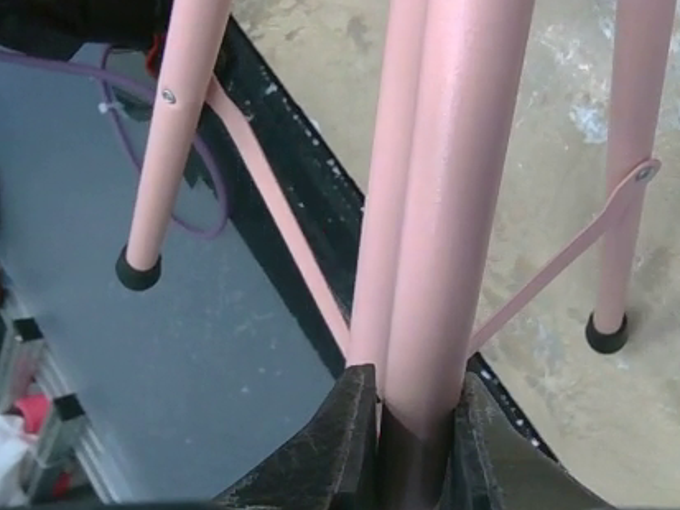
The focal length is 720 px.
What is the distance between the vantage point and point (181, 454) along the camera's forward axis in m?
0.686

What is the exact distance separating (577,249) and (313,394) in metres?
0.187

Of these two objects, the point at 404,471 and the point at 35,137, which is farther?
the point at 35,137

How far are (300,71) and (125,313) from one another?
339 millimetres

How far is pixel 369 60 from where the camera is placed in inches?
16.82

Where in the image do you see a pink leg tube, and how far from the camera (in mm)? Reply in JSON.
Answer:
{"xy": [458, 139], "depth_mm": 103}

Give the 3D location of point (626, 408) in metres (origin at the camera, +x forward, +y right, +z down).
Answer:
(0.347, 0.146, 0.078)

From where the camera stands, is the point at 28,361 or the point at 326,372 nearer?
the point at 326,372

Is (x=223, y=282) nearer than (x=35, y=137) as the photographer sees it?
Yes

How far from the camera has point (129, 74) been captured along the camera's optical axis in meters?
0.609

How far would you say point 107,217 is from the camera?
2.262ft

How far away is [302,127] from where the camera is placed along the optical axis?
0.478 metres

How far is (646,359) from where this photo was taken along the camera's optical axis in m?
0.334

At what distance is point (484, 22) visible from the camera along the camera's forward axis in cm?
9.7

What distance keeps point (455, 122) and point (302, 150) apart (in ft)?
1.267

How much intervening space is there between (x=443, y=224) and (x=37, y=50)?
0.454 metres

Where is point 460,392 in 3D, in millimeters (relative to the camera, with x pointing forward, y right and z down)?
(121, 21, 24)

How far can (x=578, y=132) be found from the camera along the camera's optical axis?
1.110 feet
